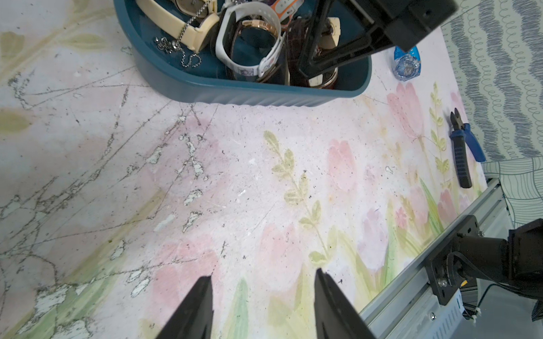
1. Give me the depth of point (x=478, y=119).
Its depth is about 58.5cm.
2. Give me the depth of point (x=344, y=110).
Its depth is about 32.1cm.
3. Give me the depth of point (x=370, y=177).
Its depth is about 33.1cm.
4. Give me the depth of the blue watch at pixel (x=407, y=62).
Its depth is about 37.7cm.
